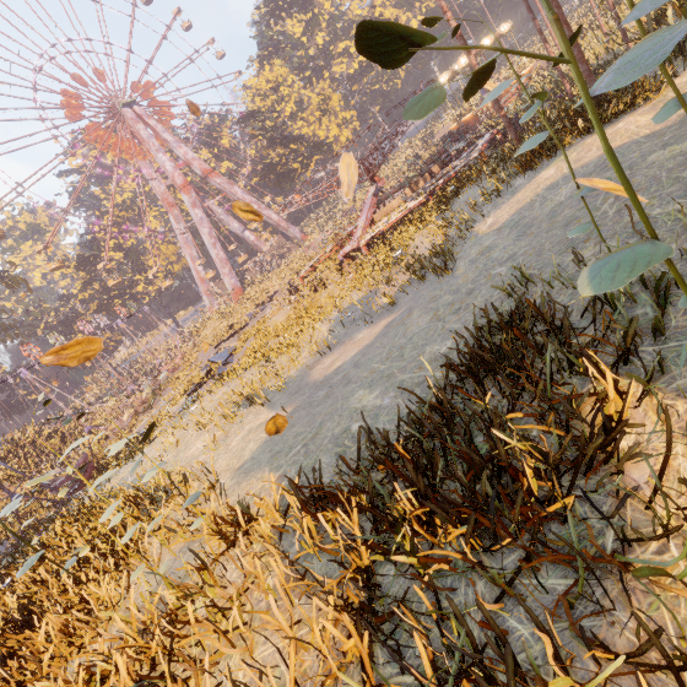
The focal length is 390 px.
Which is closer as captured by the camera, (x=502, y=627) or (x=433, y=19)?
(x=502, y=627)

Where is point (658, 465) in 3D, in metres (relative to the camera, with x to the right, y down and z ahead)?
(1.60, 0.62, 1.97)

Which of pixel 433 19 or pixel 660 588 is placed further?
pixel 433 19

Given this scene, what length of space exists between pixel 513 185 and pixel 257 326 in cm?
1454

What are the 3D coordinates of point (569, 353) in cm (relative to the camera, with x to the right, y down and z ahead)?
(159, 7, 270)

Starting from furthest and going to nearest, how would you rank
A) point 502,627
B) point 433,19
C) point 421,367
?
point 421,367
point 433,19
point 502,627

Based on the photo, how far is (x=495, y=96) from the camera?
2.93 m

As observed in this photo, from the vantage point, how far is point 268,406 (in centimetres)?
790

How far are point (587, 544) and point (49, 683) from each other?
482 cm

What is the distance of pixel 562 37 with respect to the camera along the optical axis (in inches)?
50.1

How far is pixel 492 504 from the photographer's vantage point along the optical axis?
80.9 inches

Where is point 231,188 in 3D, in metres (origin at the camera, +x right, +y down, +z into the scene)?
(-15.18, -21.17, 52.84)

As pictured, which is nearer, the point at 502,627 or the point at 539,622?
the point at 539,622

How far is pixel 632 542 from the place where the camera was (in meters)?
1.80

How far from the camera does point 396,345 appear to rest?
589cm

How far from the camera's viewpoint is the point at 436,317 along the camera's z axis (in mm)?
5720

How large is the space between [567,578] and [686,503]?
64 centimetres

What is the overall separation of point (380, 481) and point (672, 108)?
3.36 m

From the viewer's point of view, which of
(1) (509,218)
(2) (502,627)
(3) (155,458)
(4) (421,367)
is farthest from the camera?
(3) (155,458)

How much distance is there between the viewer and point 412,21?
67.3 meters

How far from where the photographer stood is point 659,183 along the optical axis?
4.21 metres

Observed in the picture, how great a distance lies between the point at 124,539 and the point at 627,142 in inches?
331

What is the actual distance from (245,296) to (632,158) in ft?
135
